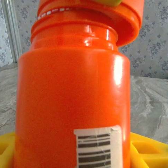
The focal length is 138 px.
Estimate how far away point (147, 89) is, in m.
0.455
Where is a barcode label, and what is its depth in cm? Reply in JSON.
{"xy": [99, 147], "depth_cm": 4.6}
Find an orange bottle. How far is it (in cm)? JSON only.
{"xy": [73, 98], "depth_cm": 4.6}
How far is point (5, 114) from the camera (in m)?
0.351
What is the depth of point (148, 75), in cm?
60.3
